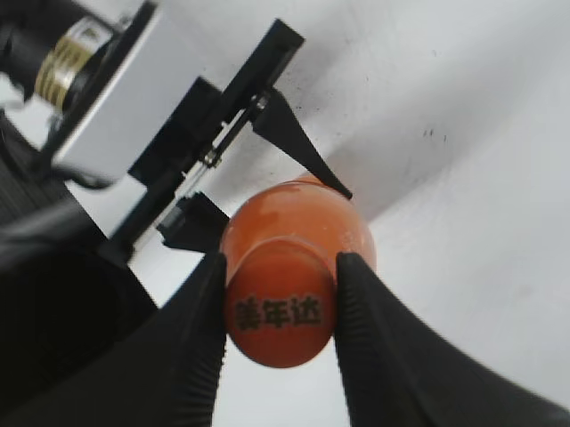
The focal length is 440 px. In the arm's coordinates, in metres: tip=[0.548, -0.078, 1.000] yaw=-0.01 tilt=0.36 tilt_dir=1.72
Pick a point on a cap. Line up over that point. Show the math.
Cap: pixel (280, 311)
Where the gripper would land: (282, 288)
Error right in the image ≈ 0.000 m
Error up in the image ≈ -0.002 m
Image right, in the arm's axes = (cos(yaw), sin(yaw)) = (cos(-0.01), sin(-0.01)) = (1.000, -0.010)
Image up, in the arm's axes = (-sin(yaw), cos(yaw)) = (0.010, 1.000)
Move = error right × image right + error up × image up = 0.000 × (1.000, -0.010) + (-0.002) × (0.010, 1.000) = (0.000, -0.002) m
Goal = tip + move = (0.548, -0.078) + (0.000, -0.002) = (0.548, -0.080) m
Distance to move = √(0.000² + (-0.002)²) = 0.002 m
Lined up before the move (within 0.02 m)? 0.002 < 0.02, so yes
